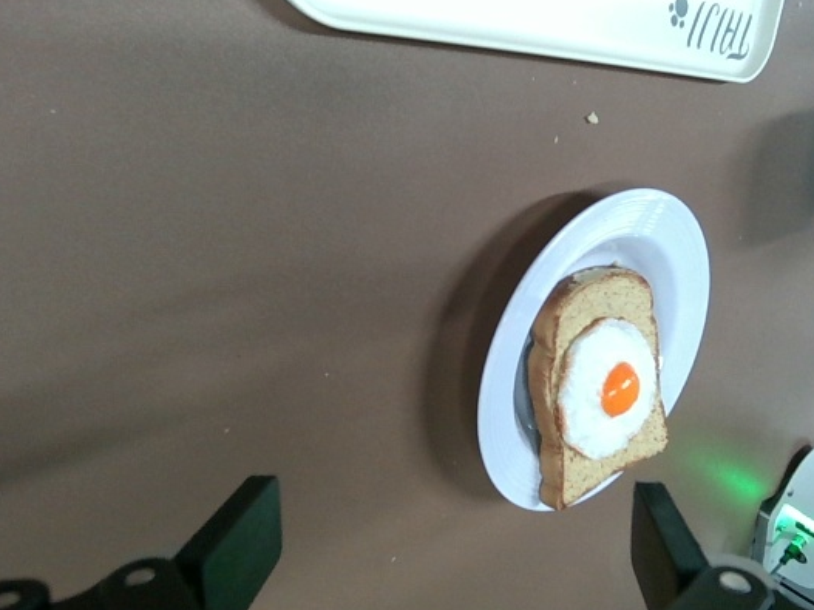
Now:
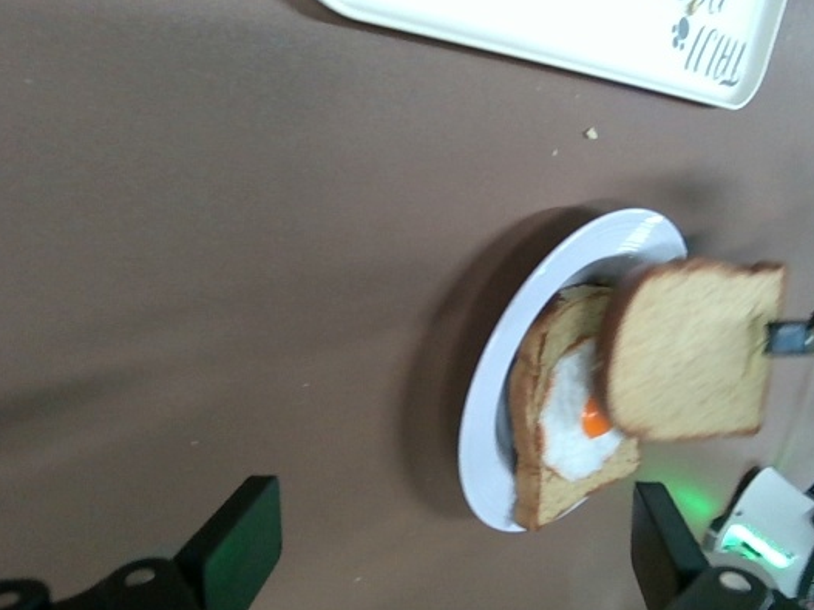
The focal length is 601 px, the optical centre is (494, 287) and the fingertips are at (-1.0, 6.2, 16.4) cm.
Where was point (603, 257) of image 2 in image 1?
[609, 238]
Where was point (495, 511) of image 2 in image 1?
[521, 491]
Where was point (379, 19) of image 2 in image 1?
[365, 26]
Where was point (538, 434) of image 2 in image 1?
[558, 415]
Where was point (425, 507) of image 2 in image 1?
[454, 489]
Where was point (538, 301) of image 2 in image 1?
[545, 286]
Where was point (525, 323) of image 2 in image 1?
[534, 307]
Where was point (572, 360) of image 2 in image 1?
[588, 341]
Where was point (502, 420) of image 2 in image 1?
[522, 402]
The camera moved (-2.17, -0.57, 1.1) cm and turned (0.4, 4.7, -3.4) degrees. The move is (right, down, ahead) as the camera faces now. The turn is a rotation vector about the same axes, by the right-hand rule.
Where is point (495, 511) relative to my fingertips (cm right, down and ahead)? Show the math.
Same point in image 1: (521, 491)
Lens distortion: small
With the camera's turn undone = (521, 491) rotated by (-0.4, -4.7, 3.4) degrees = (459, 496)
Parallax in x = 459 − 495 = -36 px
Pixels from centre = 459 − 494 = -35 px
Depth = (focal length × move right − pixels from centre × move ahead) / parallax = (601 × (-2.17) − (-35) × 1.1) / (-36) = (-1304.17 − (-38.5)) / (-36) = -1265.67 / (-36) = 35.2 cm
Right of the camera = (x − centre x) × depth / focal length = (495 − 494) × 35.2 / 601 = 0.1 cm
Down from the camera = (y − centre y) × depth / focal length = (511 − 287) × 35.2 / 601 = 13.1 cm
Offset = (right, down, depth) − fingertips = (0.1, 13.1, 35.2) − (-1.0, 6.2, 16.4) = (1.1, 6.9, 18.8) cm
Is that point where the fingertips would close? no
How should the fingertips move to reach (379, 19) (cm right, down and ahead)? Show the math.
Same point in image 1: (365, 26)
Lens distortion: small
With the camera's turn undone = (365, 26) rotated by (-0.4, -4.7, 3.4) degrees = (329, 17)
Parallax in x = 329 − 379 = -50 px
Pixels from centre = 329 − 494 = -165 px
Depth = (focal length × move right − pixels from centre × move ahead) / parallax = (601 × (-2.17) − (-165) × 1.1) / (-50) = (-1304.17 − (-181.5)) / (-50) = -1122.67 / (-50) = 22.5 cm
Right of the camera = (x − centre x) × depth / focal length = (379 − 494) × 22.5 / 601 = -4.3 cm
Down from the camera = (y − centre y) × depth / focal length = (19 − 287) × 22.5 / 601 = -10.0 cm
Offset = (right, down, depth) − fingertips = (-4.3, -10.0, 22.5) − (-1.0, 6.2, 16.4) = (-3.3, -16.2, 6.1) cm
Is that point where the fingertips would close? no
